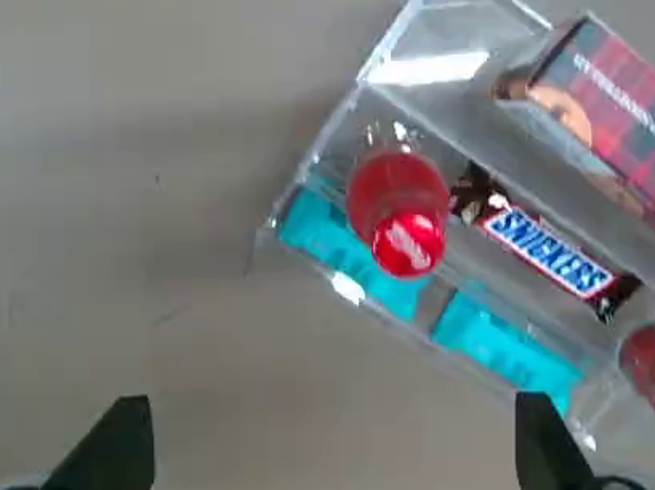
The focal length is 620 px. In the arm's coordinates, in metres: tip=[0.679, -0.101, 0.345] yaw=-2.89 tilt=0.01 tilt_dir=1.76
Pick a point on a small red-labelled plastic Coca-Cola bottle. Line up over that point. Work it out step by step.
Small red-labelled plastic Coca-Cola bottle: at (397, 196)
Going straight down, the gripper lands at: (364, 193)
Offset right in the image ≈ 0.018 m
Offset up in the image ≈ 0.037 m
Image right, in the arm's axes = (cos(yaw), sin(yaw)) = (cos(-2.89), sin(-2.89)) = (-0.969, -0.249)
Image up, in the arm's axes = (-sin(yaw), cos(yaw)) = (0.249, -0.969)
Move = offset right × image right + offset up × image up = 0.018 × (-0.969, -0.249) + 0.037 × (0.249, -0.969) = (-0.008, -0.040) m
New position = tip + move = (0.679, -0.101) + (-0.008, -0.040) = (0.671, -0.141) m
Distance to move = √((-0.008)² + (-0.040)²) = 0.041 m
Lined up to begin with (within 0.02 m)? 0.041 ≥ 0.02, so no
